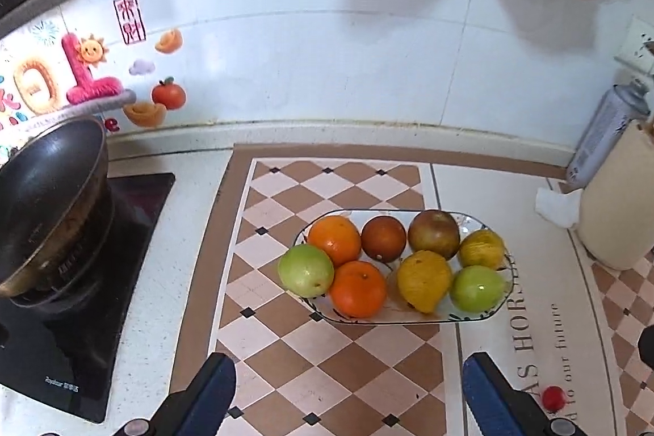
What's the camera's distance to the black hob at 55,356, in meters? 0.340 m
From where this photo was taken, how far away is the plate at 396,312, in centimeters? 39.1 cm
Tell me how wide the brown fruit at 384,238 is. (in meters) 0.052 m
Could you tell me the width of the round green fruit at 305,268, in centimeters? 5.7 cm
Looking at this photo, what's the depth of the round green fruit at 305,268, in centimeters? 34.3 cm
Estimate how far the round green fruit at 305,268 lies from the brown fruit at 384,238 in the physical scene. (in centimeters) 10.2 cm
